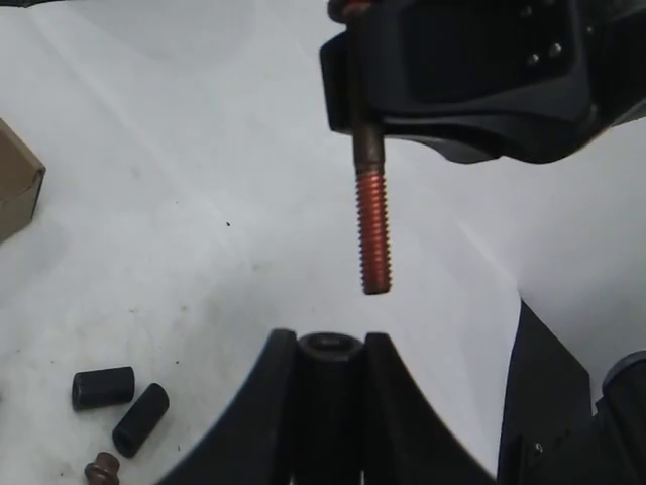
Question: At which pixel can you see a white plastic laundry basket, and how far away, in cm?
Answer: White plastic laundry basket not found

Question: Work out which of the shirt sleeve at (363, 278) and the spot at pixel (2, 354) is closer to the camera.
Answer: Can't see any shirt sleeve

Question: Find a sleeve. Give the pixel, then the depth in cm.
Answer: (330, 349), 10.6 cm

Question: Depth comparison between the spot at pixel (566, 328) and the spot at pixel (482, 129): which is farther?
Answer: The spot at pixel (566, 328)

